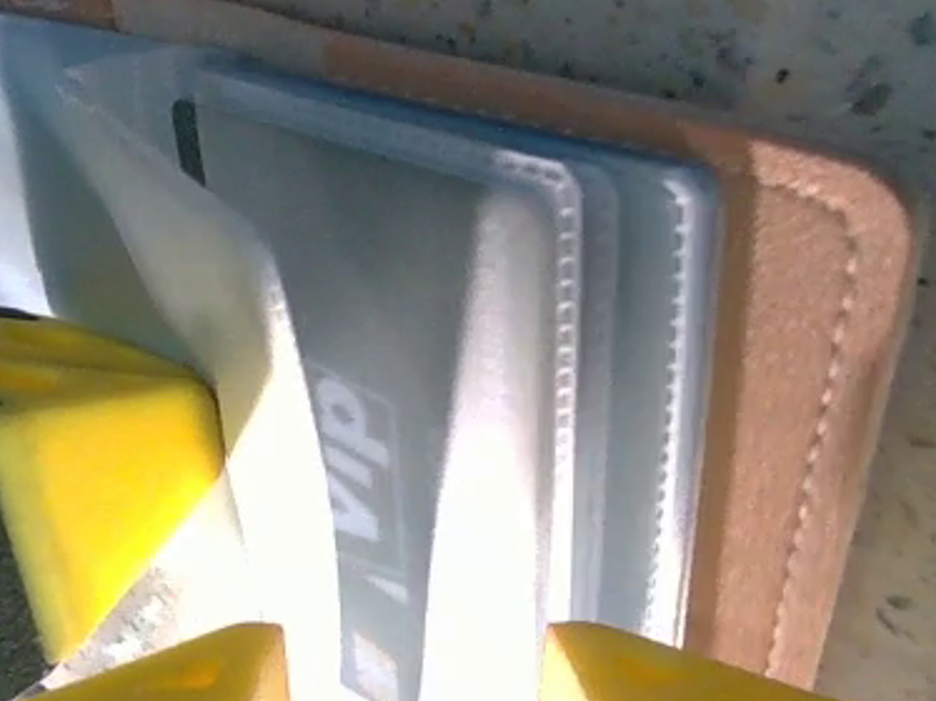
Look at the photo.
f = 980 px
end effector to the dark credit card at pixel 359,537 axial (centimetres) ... 3.7
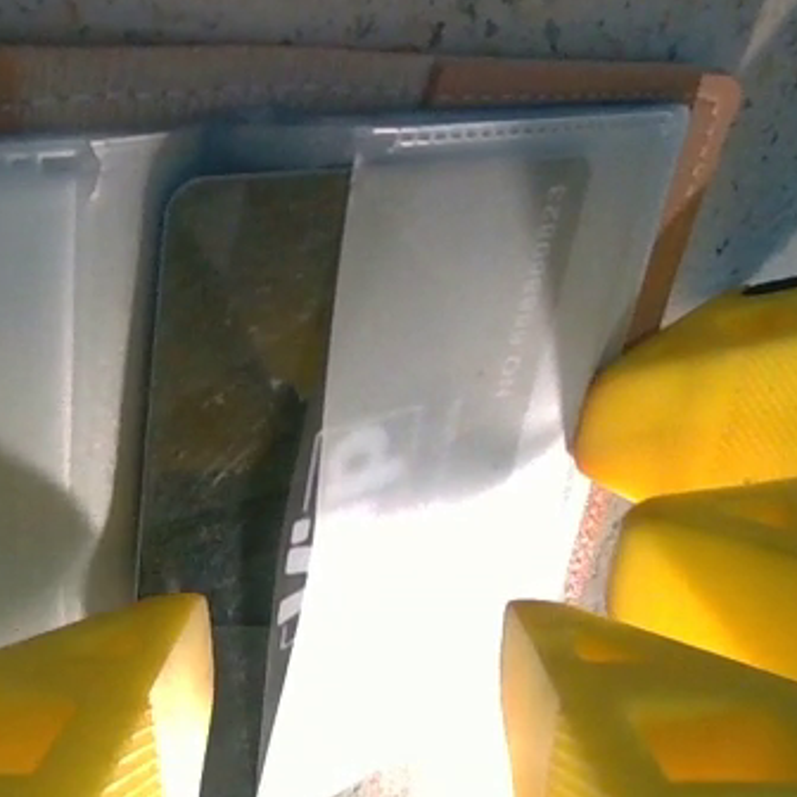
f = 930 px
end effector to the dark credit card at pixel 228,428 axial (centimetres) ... 1.1
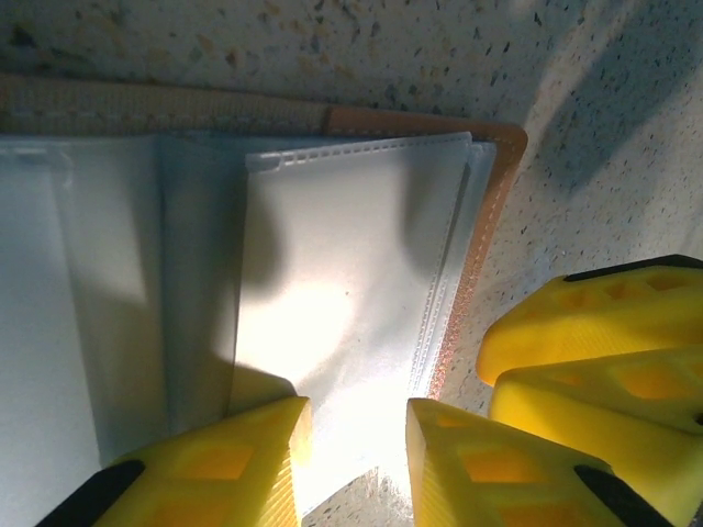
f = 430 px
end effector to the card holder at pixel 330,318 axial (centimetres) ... 0.6
